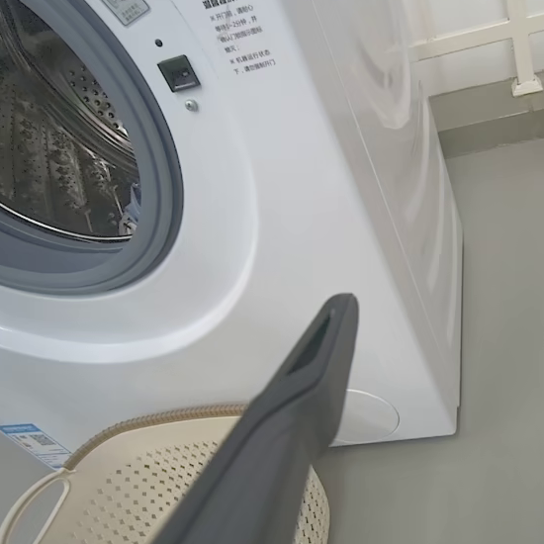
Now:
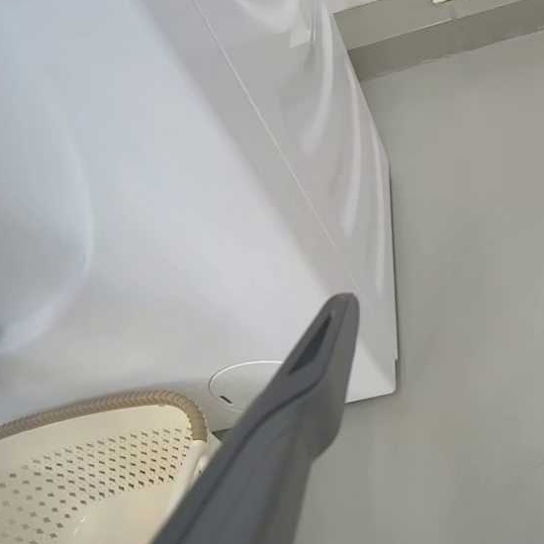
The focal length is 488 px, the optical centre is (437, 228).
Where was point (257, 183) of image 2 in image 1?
[377, 244]
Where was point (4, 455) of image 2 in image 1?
[125, 445]
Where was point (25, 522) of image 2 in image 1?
[128, 508]
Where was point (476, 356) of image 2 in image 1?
[530, 413]
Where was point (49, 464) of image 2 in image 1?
[159, 459]
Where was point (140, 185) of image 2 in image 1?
[294, 238]
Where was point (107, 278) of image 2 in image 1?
[249, 305]
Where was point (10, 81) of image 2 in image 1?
[220, 158]
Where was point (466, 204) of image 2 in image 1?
[530, 276]
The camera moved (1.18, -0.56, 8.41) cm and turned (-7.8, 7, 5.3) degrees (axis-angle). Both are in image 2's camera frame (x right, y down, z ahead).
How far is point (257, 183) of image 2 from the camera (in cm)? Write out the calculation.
Same point in image 1: (377, 244)
Lens distortion: small
With the camera's turn undone = (377, 244) rotated by (7.8, -7, -5.3) degrees = (314, 185)
Disparity in x = 314 − 257 = 57 px
Pixels from centre = 314 − 437 = -123 px
Depth = (focal length × move right − pixels from centre × move ahead) ÷ disparity = (488 × 1.18 − (-123) × 8.41) ÷ 57 = (575.84 − (-1034.43)) ÷ 57 = 1610.27 ÷ 57 = 28.3 cm
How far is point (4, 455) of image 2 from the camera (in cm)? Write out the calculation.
Same point in image 1: (125, 445)
Lens distortion: too large to triangulate
Depth by eye ≈ 42.6 cm
